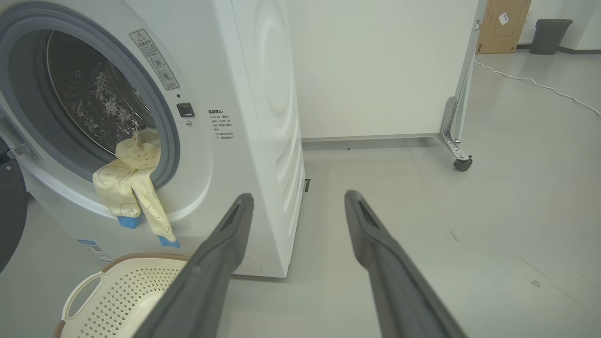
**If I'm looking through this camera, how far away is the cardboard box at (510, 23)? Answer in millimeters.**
1890 mm.

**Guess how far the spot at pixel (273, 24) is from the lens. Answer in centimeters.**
46.0 cm.

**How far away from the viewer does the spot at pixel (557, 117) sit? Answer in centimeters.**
110.4 cm.

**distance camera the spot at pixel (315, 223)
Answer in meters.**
0.758 m.

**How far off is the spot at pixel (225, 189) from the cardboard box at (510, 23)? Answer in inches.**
109.1 in.

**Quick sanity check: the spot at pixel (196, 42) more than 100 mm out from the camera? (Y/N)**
Y.

